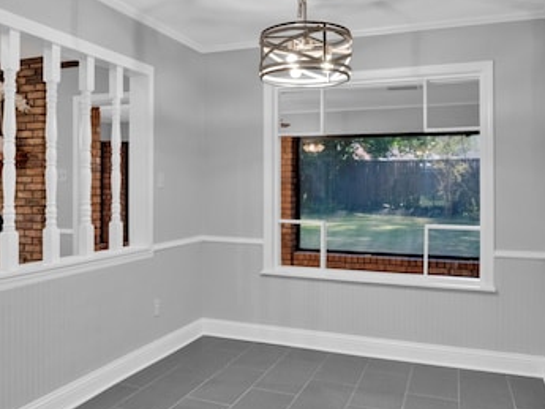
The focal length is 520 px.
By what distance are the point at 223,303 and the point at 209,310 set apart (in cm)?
15

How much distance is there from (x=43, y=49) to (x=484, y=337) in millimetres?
3601

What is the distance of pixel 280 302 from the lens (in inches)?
177

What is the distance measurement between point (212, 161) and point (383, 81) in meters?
1.61

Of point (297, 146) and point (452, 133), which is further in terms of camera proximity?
point (297, 146)

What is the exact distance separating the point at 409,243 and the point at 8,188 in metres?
3.29

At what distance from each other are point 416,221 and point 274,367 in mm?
1734

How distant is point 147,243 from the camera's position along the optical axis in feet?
12.9

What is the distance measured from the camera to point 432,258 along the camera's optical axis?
4681 mm

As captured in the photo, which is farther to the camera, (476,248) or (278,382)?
(476,248)

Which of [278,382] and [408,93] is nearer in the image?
[278,382]

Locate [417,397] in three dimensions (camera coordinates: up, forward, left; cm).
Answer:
(-122, 342, -91)

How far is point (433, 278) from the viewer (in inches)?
162

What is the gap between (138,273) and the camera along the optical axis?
3784 mm

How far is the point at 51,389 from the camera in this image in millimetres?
2972

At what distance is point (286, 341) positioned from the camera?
176 inches

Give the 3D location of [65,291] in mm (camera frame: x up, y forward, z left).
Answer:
(-518, 3075, 1241)

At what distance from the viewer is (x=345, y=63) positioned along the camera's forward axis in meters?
2.78

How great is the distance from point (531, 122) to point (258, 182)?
2.11 m

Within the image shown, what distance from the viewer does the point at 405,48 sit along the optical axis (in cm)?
409

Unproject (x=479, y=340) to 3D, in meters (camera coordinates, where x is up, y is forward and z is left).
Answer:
(-1.00, 4.00, -1.52)
